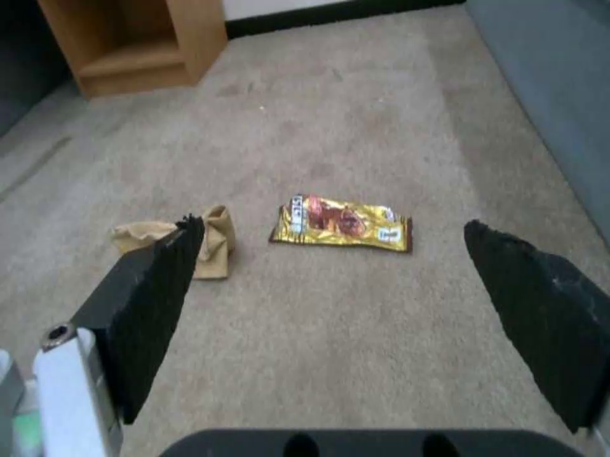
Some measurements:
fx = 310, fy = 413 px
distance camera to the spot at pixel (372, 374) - 0.317 m.
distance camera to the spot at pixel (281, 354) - 0.347 m.
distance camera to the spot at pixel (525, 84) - 0.537 m.
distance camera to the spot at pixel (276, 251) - 0.447 m.
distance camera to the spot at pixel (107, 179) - 0.656 m.
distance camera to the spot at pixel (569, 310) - 0.076 m.
